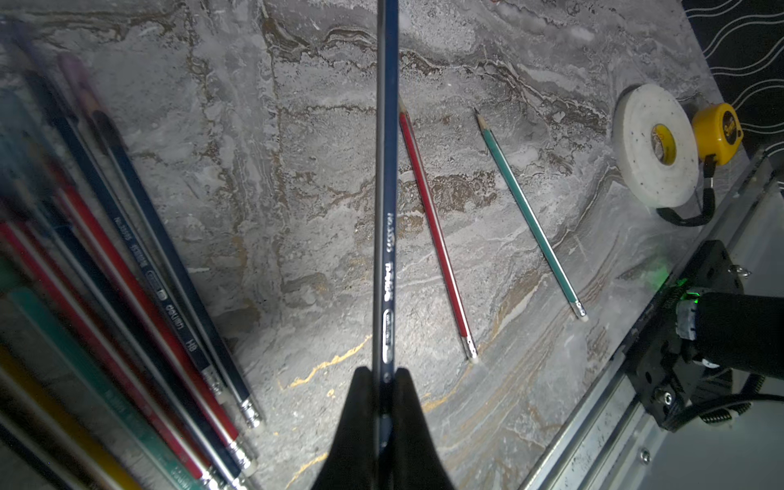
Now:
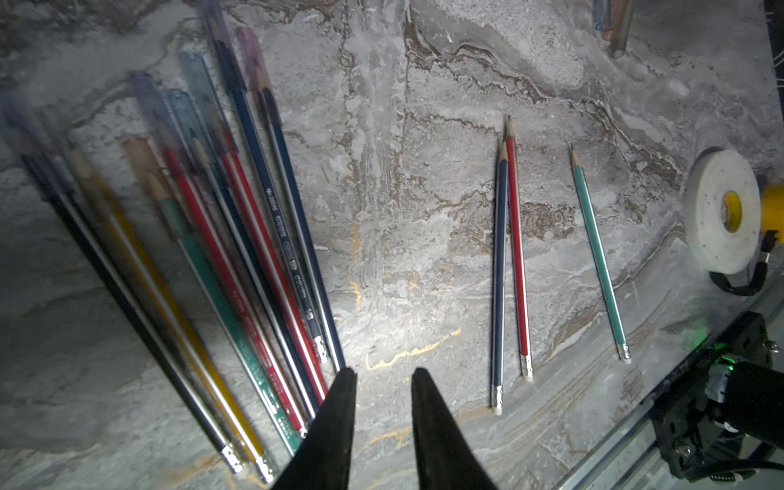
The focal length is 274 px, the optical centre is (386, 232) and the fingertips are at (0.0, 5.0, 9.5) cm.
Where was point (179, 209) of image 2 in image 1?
[7, 261]
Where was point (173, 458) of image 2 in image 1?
out of view
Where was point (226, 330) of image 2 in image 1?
[87, 384]
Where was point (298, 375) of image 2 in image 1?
[188, 416]
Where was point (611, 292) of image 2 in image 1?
[550, 250]
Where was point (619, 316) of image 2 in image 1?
[565, 273]
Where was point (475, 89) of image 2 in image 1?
[355, 72]
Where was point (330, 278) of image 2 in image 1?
[217, 300]
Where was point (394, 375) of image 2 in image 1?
[315, 390]
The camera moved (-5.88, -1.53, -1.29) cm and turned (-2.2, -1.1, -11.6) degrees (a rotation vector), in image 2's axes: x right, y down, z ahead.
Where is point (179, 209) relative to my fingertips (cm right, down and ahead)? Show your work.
Match in image 1: (7, 261)
Lens distortion: small
With the camera's turn undone = (7, 261) rotated by (2.2, 1.1, 11.6) degrees = (24, 176)
Shift in x = 24 - 179 = -155 px
Pixels from centre = 24 - 386 = -362 px
Depth = (focal length * move right - pixels from centre * move ahead) / shift = (274 * (-5.88) - (-362) * (-1.29)) / (-155) = (-1611.12 - 466.98) / (-155) = -2078.1 / (-155) = 13.4 cm
Right of the camera = (x - centre x) * depth / focal length = (179 - 386) * 13.4 / 274 = -10.1 cm
Down from the camera = (y - centre y) * depth / focal length = (209 - 232) * 13.4 / 274 = -1.1 cm
From the fingertips = (right, down, depth) - fingertips = (-10.1, -1.1, 13.4) - (0.0, 5.0, 9.5) = (-10.1, -6.1, 3.9) cm
Between the fingers? no
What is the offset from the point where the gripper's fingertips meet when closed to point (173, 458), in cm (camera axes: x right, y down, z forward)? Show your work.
Match in image 1: out of view, so can't triangulate
Depth: about 13.6 cm
Right of the camera: about -10.6 cm
Down from the camera: about 10.5 cm
From the fingertips = (right, down, depth) - fingertips = (-10.6, 10.5, 13.6) - (0.0, 5.0, 9.5) = (-10.6, 5.5, 4.1) cm
Between the fingers? no
